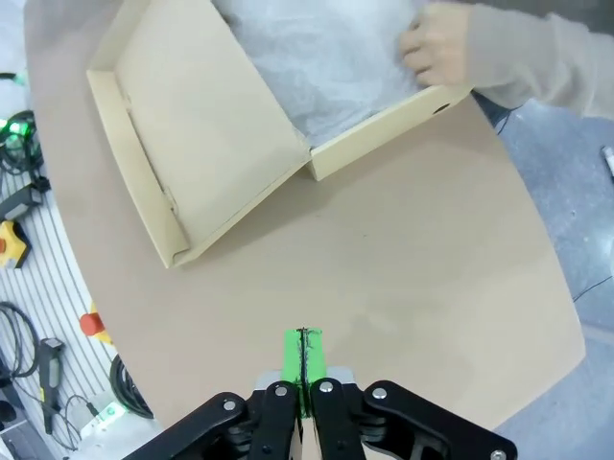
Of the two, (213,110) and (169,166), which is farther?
(169,166)

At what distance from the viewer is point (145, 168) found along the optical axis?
0.424 meters

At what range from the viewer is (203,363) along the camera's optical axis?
0.421 m

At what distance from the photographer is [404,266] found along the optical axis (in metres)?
0.404

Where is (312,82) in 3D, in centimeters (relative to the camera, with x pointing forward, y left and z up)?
(30.8, -0.6, 15.0)

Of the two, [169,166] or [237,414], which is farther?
[169,166]

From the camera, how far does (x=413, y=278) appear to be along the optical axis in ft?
1.320

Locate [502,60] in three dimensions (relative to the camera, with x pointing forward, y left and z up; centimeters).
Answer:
(24.6, -17.3, 16.0)

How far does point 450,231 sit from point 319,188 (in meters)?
0.167

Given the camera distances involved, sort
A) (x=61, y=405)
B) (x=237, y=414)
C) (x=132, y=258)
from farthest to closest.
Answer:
(x=61, y=405) > (x=132, y=258) > (x=237, y=414)

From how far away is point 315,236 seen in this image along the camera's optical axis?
1.354ft

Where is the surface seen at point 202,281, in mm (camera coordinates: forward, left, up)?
(423, 129, -50)

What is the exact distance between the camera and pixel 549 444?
116.7 cm

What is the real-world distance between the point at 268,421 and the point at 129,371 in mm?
441

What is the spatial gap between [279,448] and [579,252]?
1649mm

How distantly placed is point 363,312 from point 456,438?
0.331 meters

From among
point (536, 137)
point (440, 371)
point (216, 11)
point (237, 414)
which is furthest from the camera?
point (536, 137)

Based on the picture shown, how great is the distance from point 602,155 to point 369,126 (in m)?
1.654

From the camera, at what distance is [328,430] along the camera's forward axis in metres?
0.082

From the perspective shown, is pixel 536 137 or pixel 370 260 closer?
pixel 370 260

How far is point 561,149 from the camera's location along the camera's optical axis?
121.7 centimetres

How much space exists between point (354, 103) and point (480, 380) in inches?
14.53

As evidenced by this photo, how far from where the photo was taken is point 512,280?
39.2 cm
